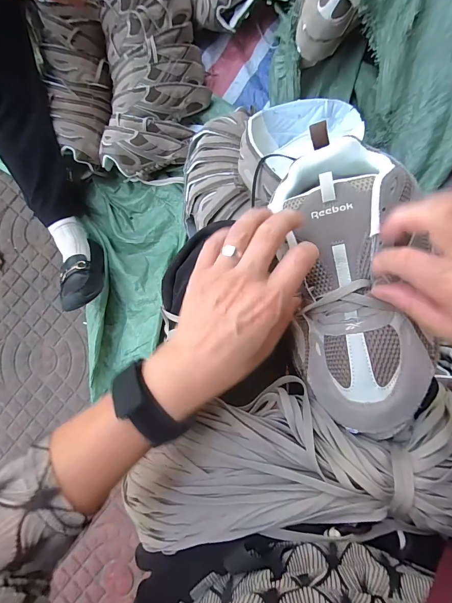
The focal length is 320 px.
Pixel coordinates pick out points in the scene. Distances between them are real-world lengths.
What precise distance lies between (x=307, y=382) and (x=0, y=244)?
0.937 m

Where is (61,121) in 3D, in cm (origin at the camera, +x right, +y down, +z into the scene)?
(-37.7, -41.3, 71.0)

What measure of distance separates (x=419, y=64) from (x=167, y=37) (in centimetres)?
54.5

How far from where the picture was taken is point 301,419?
0.938 feet

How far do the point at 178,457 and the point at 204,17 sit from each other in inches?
37.65

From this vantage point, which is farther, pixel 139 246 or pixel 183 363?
pixel 139 246

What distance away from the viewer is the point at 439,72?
1.968 ft

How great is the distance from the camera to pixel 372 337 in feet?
0.878

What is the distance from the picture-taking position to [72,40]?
0.696 m

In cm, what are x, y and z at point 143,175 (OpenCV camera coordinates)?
(-20.1, -30.7, 76.2)

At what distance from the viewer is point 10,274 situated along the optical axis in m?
0.871

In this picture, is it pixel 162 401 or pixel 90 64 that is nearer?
pixel 162 401

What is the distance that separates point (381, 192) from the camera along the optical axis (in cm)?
24.6

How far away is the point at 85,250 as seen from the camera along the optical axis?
72.1 centimetres

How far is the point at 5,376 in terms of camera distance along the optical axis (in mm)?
866

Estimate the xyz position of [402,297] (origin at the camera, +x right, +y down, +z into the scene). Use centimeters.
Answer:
(13.5, -0.4, 24.5)

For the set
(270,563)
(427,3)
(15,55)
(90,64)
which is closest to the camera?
(270,563)

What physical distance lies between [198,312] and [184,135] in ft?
2.158

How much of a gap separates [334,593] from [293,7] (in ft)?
3.234

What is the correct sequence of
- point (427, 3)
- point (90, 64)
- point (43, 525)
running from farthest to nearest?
point (90, 64) > point (427, 3) > point (43, 525)

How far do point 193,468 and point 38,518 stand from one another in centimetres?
12.8

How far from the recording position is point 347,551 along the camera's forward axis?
24.3cm
